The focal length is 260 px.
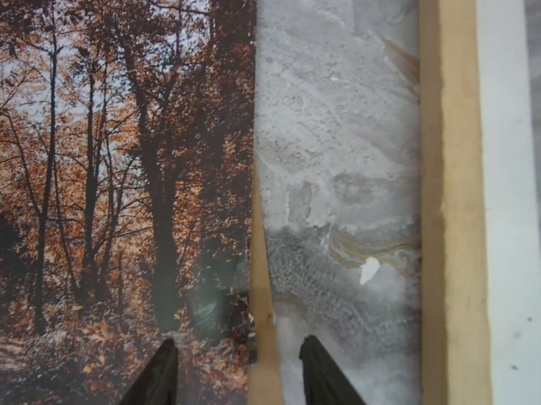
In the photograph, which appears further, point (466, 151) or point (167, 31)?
point (167, 31)

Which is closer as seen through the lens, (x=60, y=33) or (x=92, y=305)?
(x=92, y=305)

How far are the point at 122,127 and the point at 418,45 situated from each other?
0.553 ft

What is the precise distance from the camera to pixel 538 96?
5.42 inches

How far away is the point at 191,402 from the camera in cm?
12.8

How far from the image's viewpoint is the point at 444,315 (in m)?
0.111

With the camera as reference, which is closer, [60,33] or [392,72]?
[392,72]

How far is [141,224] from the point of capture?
0.466ft

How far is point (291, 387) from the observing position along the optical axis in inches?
5.03

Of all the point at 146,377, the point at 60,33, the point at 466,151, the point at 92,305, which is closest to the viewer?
the point at 146,377

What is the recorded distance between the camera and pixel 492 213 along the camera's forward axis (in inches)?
5.21

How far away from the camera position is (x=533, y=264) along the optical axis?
128 millimetres

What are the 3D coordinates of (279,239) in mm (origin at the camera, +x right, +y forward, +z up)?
(4, 138, -18)

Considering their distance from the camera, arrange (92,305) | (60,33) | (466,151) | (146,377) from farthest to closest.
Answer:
1. (60,33)
2. (92,305)
3. (466,151)
4. (146,377)

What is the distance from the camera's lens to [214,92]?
147 millimetres

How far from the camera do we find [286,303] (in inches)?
5.25

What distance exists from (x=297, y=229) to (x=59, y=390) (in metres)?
0.157

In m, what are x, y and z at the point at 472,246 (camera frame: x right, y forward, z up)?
(0.077, 0.113, -0.016)

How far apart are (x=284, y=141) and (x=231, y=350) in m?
0.103

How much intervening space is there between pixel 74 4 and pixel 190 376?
235 mm

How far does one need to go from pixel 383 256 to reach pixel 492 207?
51mm

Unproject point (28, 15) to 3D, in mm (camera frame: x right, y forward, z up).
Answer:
(-176, 172, 128)
